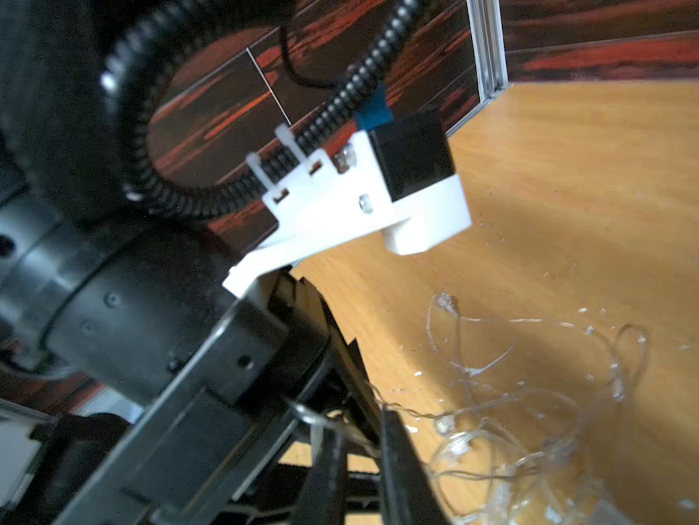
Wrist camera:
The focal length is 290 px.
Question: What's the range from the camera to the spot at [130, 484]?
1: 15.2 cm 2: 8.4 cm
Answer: 2

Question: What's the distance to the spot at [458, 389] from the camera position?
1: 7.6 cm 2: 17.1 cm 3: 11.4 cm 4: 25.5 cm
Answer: 4

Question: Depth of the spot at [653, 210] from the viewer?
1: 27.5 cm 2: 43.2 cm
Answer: 1

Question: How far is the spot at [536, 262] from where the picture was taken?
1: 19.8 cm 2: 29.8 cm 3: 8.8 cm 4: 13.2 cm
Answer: 2

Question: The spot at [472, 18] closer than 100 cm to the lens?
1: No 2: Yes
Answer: 2

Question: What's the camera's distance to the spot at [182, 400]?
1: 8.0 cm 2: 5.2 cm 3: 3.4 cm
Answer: 1

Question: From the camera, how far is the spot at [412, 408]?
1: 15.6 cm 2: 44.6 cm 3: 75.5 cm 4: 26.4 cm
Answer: 4

